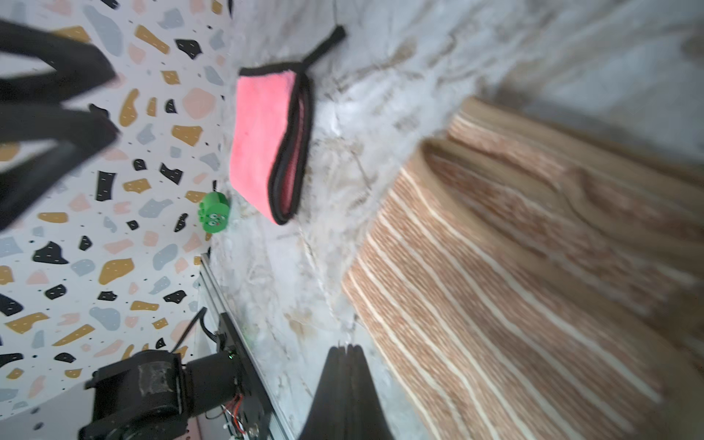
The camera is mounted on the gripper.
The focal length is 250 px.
How long is the small green frog-faced block located at 213,211 from one end to the other? A rough figure will do. Answer in a sentence.
=> Taking its longest dimension, the small green frog-faced block located at 213,211 measures about 68 mm.
